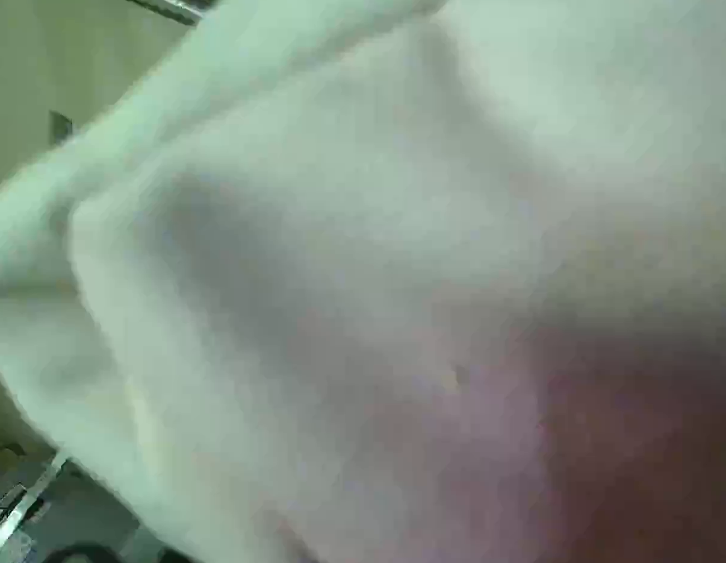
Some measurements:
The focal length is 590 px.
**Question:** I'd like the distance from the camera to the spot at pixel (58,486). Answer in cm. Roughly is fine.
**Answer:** About 175 cm

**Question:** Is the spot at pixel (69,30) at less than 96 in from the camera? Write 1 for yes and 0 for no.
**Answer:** 1

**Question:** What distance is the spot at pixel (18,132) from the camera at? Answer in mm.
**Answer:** About 1293 mm

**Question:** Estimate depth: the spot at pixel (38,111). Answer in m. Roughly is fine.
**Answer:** About 1.23 m

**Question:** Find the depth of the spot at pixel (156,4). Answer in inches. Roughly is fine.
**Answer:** About 16 in

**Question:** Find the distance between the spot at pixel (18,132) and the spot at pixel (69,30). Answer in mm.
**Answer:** About 342 mm

